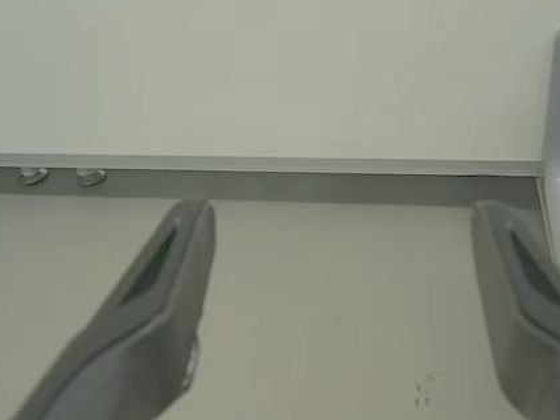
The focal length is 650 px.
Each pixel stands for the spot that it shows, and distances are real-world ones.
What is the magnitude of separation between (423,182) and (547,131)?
0.19m

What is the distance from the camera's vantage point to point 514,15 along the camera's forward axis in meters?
0.58

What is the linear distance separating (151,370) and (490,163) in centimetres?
65.4

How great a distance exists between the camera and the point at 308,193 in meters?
0.81

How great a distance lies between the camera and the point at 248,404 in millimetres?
589

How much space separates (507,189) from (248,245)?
309 mm

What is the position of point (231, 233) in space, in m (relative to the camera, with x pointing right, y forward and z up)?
(-0.056, 0.777, -0.027)

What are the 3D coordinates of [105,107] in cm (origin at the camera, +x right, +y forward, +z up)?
(-20.1, 75.3, 11.8)

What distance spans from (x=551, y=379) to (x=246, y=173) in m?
0.79

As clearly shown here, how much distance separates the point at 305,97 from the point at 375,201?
0.17 m

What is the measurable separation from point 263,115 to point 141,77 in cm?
14.0

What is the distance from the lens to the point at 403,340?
617 mm

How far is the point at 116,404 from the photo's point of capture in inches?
3.06

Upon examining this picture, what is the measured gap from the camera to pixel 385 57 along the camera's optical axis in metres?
0.64

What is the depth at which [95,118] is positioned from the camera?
30.18 inches

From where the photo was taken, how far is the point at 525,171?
686 millimetres

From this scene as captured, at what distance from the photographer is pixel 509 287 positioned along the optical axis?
90 millimetres

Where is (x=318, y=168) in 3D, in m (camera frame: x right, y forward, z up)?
(0.045, 0.740, 0.048)
